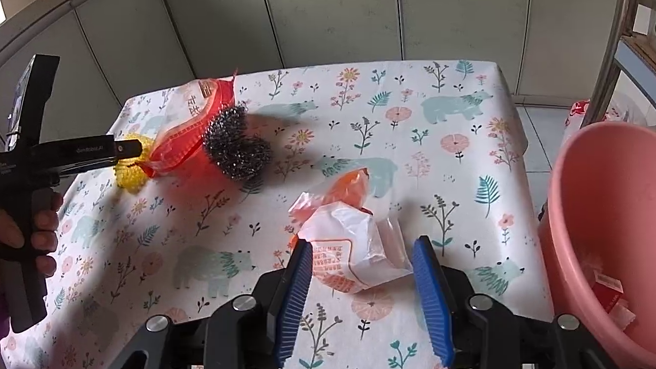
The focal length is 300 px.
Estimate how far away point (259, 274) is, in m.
0.178
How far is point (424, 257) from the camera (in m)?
0.105
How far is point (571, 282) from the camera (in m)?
0.135
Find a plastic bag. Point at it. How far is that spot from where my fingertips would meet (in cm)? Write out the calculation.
Where the fingertips would meet: pixel (364, 251), depth ≈ 12.9 cm
Plastic bag: pixel (356, 250), depth ≈ 13.8 cm
Forward = object depth - fingertip depth = 13.8 - 12.9 = 0.9 cm
Right of the fingertips ≈ -0.4 cm
Down from the fingertips ≈ 0.2 cm
Distance = √(forward² + right² + down²) = √(0.9² + (-0.4)² + 0.2²) = 1.0 cm
